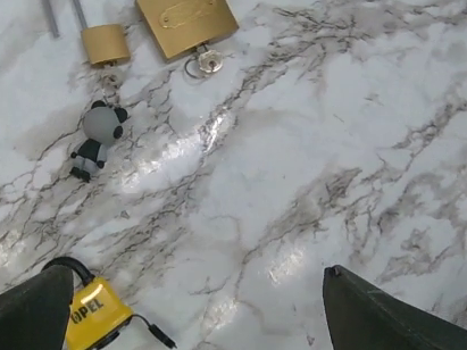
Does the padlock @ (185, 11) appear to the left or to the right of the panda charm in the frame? right
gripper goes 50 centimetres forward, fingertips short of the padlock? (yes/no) No
